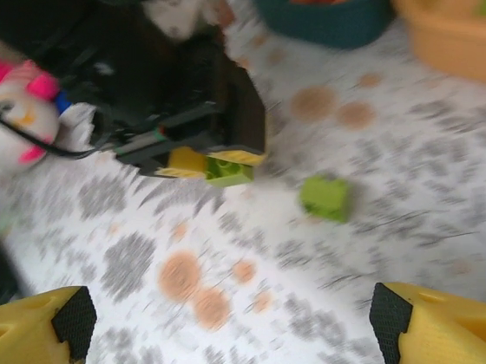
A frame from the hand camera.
> Left or right: which way does the teal bin seen at [349, 24] travel to reach the light green lego seen at [223, 173] in this shot?
left
> Within the camera frame, is the light green lego seen at [223, 173] situated up or down from the teal bin seen at [349, 24]?
down
